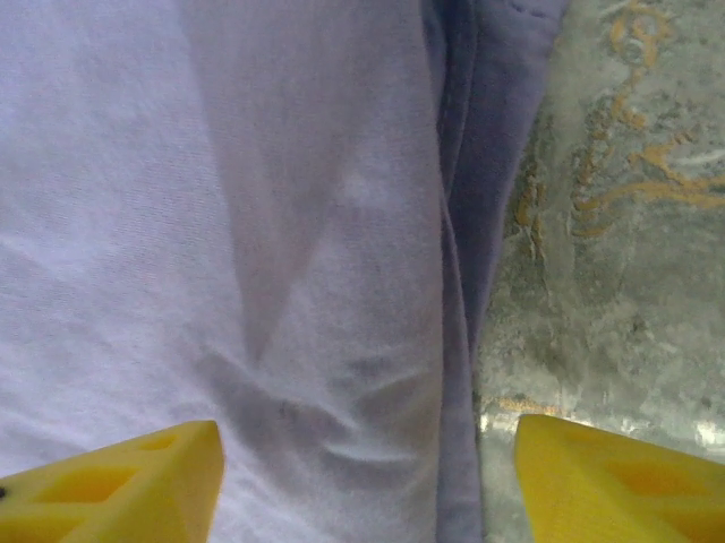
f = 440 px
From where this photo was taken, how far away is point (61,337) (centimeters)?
About 13.5 cm.
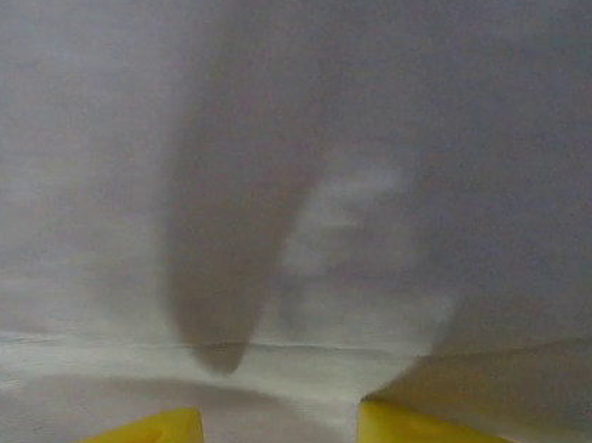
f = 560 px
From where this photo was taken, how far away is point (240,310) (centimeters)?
About 10.2 cm.
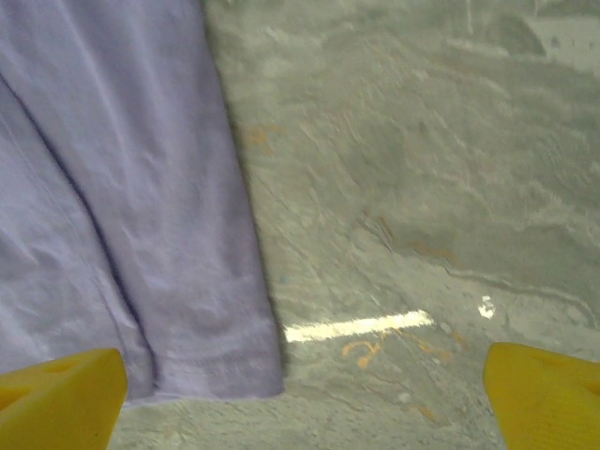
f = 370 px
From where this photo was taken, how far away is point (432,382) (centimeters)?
About 17.4 cm.
